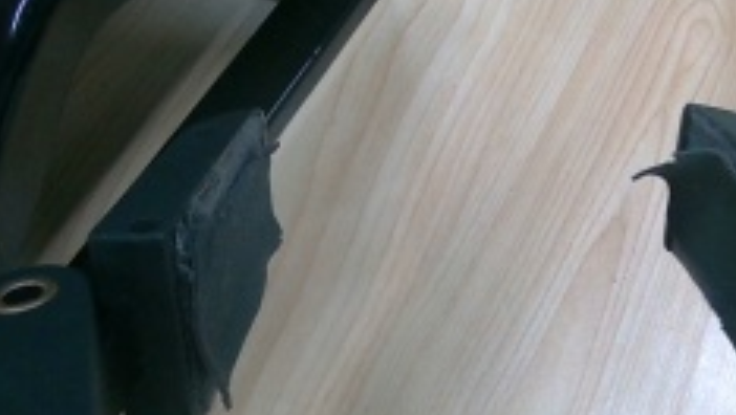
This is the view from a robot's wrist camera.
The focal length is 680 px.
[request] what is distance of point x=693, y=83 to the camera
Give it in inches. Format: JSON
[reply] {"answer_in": 10.2}
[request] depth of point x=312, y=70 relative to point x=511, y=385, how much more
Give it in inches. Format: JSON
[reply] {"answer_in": 1.9}
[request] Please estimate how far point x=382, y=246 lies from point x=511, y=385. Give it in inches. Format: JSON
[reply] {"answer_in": 2.4}
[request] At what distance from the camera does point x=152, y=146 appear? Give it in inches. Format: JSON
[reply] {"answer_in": 10.2}
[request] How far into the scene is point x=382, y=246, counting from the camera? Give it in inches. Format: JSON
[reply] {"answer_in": 9.3}
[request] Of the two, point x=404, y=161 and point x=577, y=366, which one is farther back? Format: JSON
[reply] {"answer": "point x=404, y=161"}
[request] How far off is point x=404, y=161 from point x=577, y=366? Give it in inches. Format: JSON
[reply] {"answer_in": 3.6}
